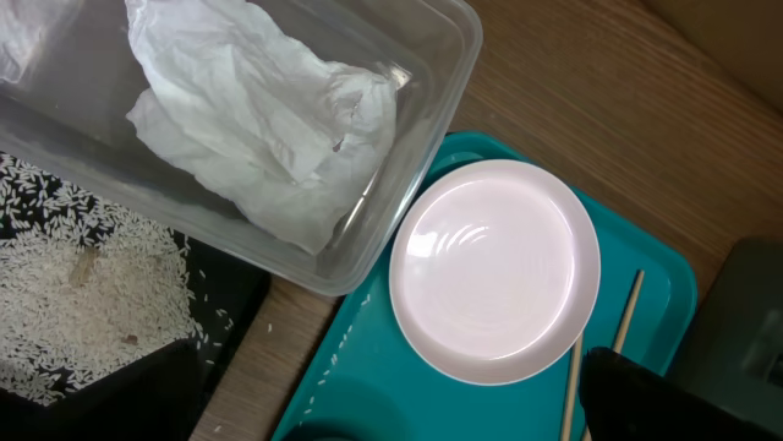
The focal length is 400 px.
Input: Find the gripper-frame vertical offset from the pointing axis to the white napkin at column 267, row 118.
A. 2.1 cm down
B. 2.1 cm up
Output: B.
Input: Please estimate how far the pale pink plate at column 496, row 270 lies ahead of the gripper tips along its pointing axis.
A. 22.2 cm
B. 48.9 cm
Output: A.
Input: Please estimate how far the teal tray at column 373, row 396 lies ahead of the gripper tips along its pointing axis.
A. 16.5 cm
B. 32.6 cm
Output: A.
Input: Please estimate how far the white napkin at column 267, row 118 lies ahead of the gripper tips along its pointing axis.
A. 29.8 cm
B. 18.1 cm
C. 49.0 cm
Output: B.
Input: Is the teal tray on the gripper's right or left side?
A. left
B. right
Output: A.
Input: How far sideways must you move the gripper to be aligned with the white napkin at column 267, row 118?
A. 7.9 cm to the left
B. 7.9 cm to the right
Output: A.
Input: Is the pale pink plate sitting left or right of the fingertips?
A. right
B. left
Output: A.
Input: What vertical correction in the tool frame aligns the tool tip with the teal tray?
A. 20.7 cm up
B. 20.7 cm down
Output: B.
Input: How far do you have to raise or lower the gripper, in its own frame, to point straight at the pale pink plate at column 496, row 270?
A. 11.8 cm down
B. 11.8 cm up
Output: A.
